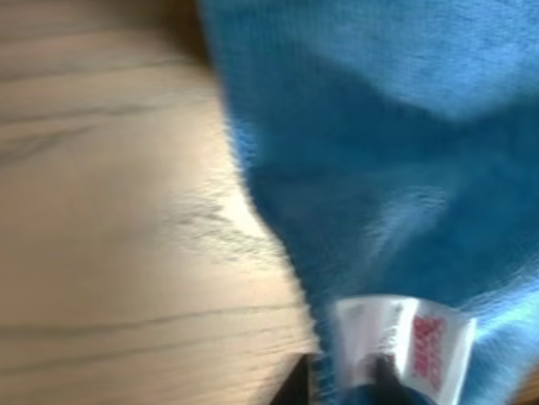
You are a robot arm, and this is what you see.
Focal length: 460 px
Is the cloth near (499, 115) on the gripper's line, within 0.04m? Nope.
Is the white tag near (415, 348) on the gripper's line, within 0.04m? Yep.
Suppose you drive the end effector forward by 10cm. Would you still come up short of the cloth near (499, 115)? Nope.
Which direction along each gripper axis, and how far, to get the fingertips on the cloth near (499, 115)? Right: 0.049m / up: 0.040m / forward: 0.063m.
